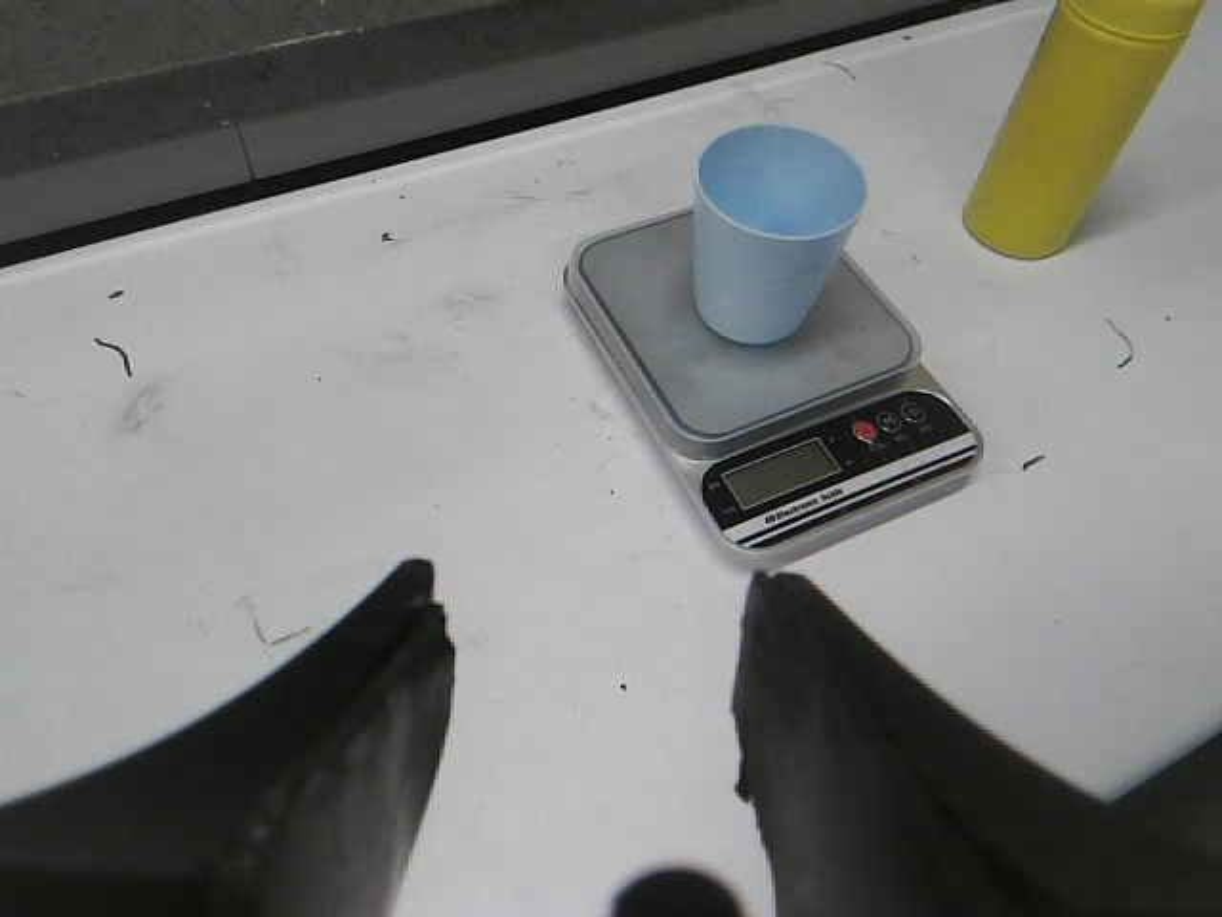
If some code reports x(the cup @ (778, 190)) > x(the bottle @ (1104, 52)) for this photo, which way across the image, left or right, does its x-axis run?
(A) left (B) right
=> (A) left
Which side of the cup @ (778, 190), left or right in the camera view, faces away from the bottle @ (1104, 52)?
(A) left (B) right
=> (A) left
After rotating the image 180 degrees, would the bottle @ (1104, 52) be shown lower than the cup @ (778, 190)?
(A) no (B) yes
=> (B) yes
